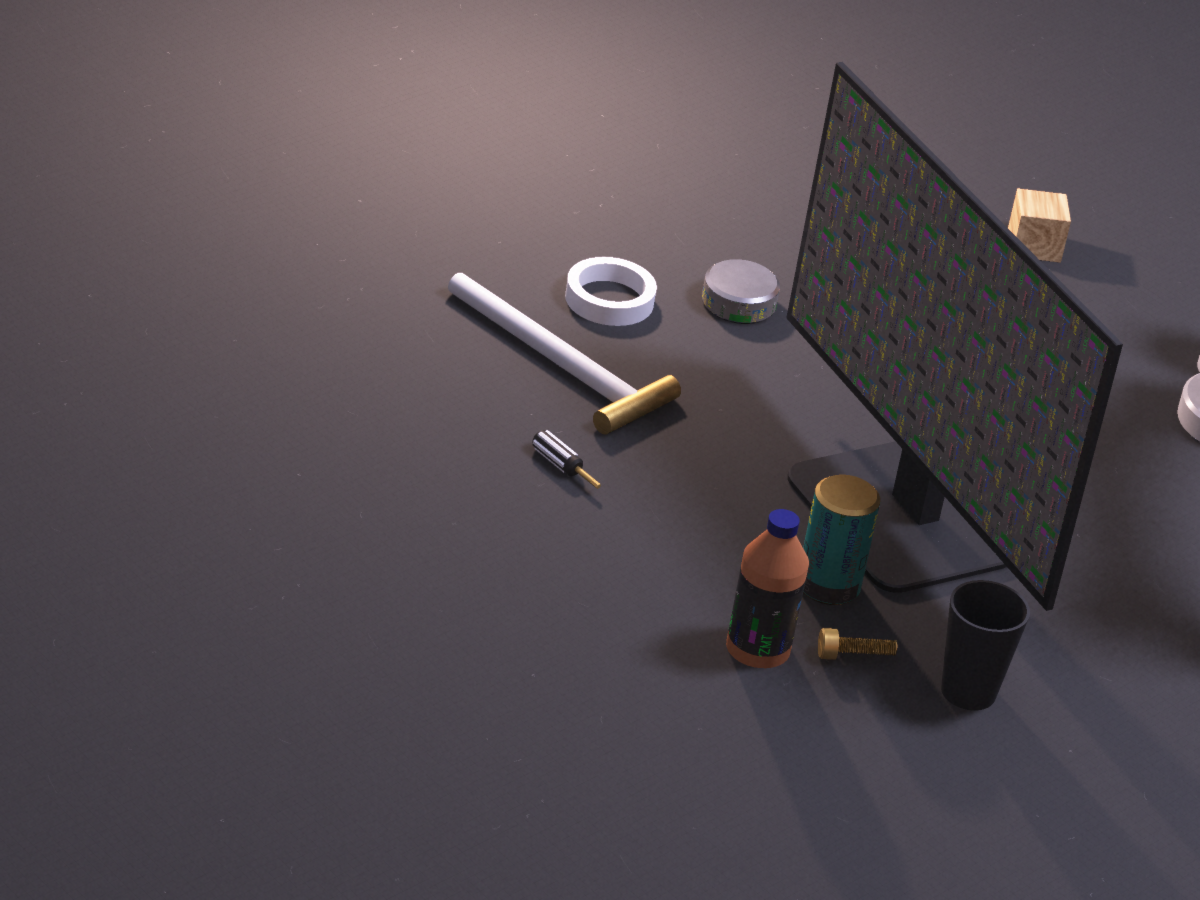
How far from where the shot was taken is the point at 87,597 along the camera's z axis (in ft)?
11.379

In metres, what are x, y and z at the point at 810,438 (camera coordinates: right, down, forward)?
(0.226, -0.012, 3.835)

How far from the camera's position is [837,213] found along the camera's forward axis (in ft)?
12.236

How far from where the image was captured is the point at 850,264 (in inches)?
146.65

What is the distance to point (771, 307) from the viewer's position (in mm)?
3995

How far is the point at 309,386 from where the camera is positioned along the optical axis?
379.3 centimetres

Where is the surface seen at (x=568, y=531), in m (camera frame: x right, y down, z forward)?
(-0.032, 0.083, 3.650)

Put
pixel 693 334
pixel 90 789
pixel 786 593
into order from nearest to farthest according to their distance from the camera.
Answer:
pixel 90 789 < pixel 786 593 < pixel 693 334

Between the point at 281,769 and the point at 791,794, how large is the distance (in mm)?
481

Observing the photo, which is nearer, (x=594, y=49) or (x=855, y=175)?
(x=855, y=175)

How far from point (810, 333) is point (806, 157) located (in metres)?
0.523

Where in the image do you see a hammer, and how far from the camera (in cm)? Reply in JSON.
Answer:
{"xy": [570, 359], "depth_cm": 385.7}

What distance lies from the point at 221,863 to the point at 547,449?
70.9cm

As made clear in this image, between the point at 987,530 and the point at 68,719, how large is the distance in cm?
93.7

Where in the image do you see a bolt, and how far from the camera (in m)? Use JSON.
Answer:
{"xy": [852, 645], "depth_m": 3.531}

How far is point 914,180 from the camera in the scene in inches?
141.07

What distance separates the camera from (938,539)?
3703 millimetres

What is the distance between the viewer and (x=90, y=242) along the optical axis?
3.956 meters

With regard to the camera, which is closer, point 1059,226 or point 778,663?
point 778,663
